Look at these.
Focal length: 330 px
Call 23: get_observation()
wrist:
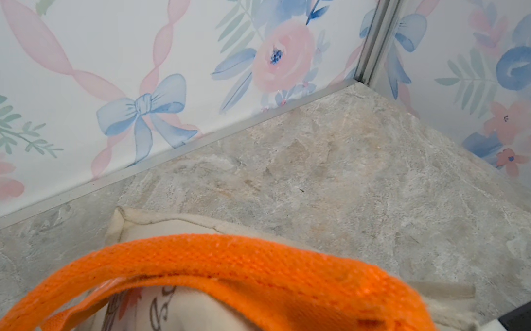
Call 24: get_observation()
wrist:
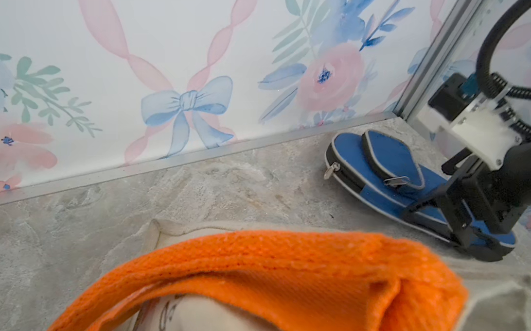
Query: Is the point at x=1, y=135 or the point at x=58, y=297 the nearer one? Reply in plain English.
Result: The point at x=58, y=297 is closest.
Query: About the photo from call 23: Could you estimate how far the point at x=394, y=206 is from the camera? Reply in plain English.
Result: The depth is 19.6 in.
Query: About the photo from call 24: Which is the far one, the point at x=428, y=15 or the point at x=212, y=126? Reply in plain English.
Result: That would be the point at x=428, y=15.
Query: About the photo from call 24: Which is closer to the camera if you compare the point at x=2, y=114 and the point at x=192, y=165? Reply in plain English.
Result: I'd say the point at x=2, y=114.
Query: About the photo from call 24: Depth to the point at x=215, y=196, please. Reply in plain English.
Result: That's 18.1 in.
